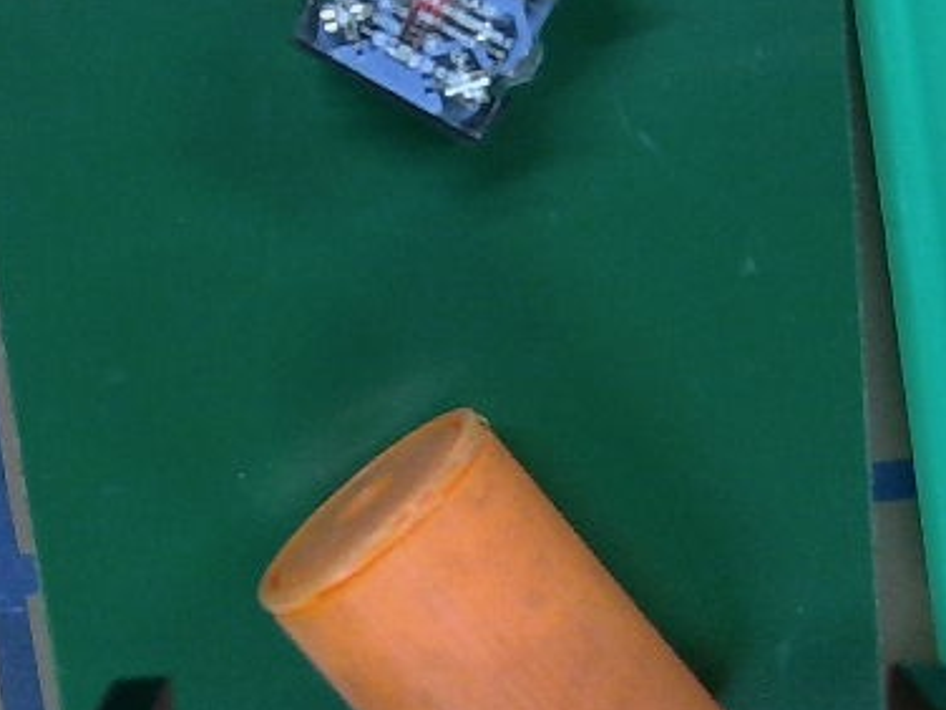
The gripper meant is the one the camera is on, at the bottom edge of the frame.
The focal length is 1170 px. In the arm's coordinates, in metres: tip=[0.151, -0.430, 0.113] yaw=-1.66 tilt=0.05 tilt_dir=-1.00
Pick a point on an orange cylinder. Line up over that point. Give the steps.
Orange cylinder: at (441, 592)
Where the gripper would land: (514, 659)
Gap right in the picture ~ -0.010 m
Gap up in the picture ~ 0.011 m
Picture right, in the arm's axes = (cos(yaw), sin(yaw)) = (cos(-1.66), sin(-1.66)) = (-0.089, -0.996)
Picture up, in the arm's axes = (-sin(yaw), cos(yaw)) = (0.996, -0.089)
Move = gap right * picture right + gap up * picture up = -0.010 * (-0.089, -0.996) + 0.011 * (0.996, -0.089) = (0.012, 0.009) m
New position = tip + move = (0.151, -0.430) + (0.012, 0.009) = (0.163, -0.421) m
Distance to move = sqrt(0.012**2 + 0.009**2) = 0.015 m
Lined up already (within 0.02 m)? 0.015 < 0.02, so yes
